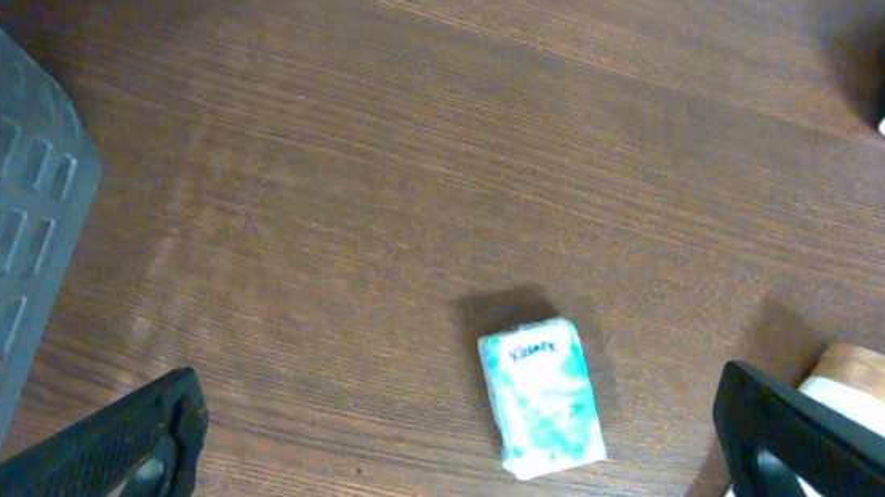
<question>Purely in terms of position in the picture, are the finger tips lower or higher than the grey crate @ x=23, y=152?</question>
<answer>Lower</answer>
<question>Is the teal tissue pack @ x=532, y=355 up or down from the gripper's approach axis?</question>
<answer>Down</answer>
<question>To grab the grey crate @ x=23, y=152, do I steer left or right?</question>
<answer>Left</answer>
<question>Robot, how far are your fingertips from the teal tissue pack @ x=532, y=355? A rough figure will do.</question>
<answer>Roughly 19 cm</answer>
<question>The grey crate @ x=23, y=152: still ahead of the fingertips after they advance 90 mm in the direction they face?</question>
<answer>Yep</answer>
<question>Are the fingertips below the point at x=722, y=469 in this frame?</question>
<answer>Nope</answer>
